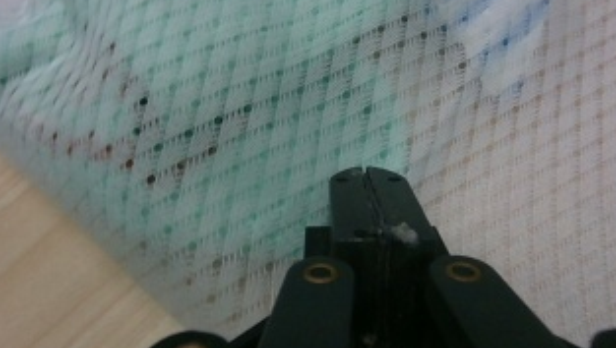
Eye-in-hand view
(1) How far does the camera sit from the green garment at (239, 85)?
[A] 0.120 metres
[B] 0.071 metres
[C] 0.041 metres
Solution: [A]
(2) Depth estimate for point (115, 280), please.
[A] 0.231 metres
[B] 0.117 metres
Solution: [B]
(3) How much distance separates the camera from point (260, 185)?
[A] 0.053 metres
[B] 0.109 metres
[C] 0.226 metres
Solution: [B]
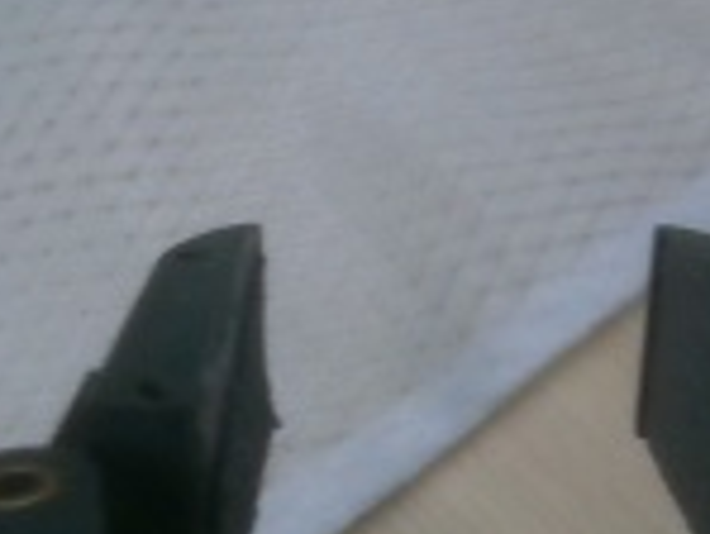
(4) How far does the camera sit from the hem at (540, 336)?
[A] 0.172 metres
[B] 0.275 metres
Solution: [A]
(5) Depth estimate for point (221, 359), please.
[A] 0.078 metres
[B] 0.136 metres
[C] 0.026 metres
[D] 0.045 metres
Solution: [A]
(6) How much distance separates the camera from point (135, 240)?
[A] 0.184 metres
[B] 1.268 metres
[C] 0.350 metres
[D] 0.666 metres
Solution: [A]
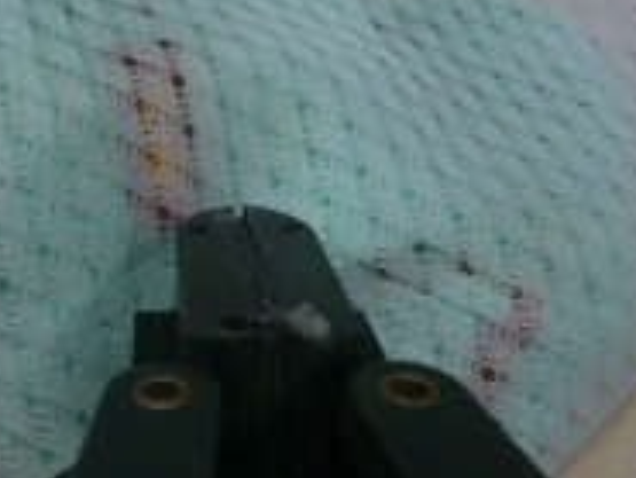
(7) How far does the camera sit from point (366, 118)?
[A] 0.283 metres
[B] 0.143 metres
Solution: [B]
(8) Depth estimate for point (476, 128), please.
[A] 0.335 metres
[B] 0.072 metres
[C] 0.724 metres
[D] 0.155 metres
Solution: [D]
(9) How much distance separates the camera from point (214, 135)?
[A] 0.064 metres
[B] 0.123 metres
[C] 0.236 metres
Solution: [B]
